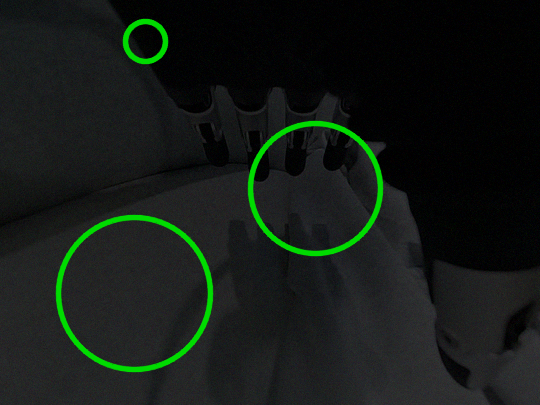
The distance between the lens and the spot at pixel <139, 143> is 185 millimetres.
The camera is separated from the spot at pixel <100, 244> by 153 millimetres.
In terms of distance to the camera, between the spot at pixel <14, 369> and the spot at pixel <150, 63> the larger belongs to the spot at pixel <14, 369>.
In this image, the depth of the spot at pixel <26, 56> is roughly 109 millimetres.
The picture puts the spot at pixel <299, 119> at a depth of 134 millimetres.
